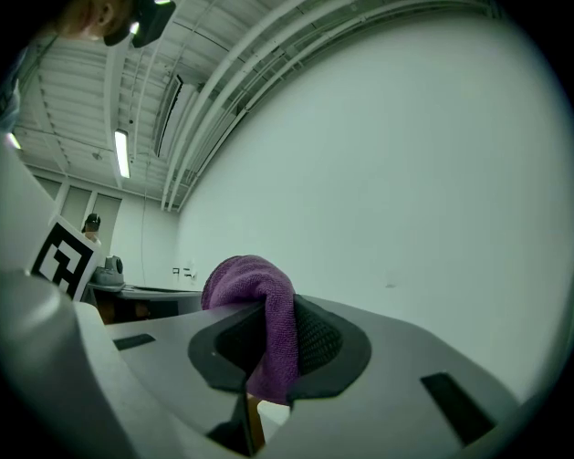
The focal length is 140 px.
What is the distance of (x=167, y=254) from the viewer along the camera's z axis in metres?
2.740

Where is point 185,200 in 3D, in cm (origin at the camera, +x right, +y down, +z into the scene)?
(-229.0, -65.3, 264.7)

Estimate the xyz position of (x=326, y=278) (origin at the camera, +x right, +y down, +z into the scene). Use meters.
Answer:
(0.128, 0.160, 0.426)

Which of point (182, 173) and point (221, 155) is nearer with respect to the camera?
point (221, 155)

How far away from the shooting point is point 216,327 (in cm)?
5.5

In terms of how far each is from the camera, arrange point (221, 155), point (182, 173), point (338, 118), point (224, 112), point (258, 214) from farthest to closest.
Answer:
point (182, 173), point (221, 155), point (224, 112), point (258, 214), point (338, 118)

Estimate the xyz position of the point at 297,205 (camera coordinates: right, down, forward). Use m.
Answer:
(0.042, -0.098, 0.563)

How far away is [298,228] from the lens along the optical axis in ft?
1.760

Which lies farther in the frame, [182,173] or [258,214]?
[182,173]

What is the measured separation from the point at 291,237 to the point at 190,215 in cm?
219.4

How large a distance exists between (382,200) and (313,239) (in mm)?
258

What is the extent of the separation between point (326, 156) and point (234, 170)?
0.878m

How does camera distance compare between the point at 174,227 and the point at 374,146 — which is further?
the point at 174,227

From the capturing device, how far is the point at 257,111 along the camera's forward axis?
1060mm

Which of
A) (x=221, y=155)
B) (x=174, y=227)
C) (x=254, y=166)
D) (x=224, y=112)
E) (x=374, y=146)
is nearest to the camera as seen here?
(x=374, y=146)

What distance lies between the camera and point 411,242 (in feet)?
0.939

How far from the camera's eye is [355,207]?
402 millimetres

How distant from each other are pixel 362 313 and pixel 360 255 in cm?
34.7

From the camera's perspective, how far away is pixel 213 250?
3.552ft

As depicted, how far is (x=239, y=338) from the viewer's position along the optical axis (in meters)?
0.063

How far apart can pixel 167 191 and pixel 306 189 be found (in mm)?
3107

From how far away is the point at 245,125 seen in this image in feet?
3.866

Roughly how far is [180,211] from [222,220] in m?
3.105
